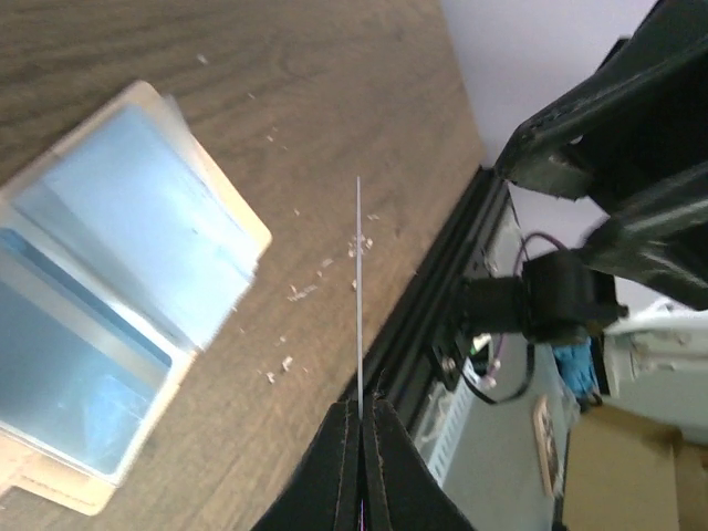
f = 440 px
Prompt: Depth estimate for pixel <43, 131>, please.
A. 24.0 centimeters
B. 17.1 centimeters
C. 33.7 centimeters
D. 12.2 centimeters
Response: B

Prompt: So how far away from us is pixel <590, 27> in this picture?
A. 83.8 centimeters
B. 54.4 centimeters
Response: B

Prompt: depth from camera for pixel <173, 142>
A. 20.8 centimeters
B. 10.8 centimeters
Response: A

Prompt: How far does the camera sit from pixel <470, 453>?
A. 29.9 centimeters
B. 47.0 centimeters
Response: B

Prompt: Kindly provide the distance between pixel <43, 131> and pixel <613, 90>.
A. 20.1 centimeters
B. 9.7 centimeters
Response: A

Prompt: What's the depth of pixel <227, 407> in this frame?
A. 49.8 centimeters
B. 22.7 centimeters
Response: B

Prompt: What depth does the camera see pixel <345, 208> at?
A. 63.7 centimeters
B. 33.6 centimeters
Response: B

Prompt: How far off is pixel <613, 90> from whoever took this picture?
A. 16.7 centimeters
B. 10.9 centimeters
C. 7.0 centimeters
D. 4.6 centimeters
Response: B

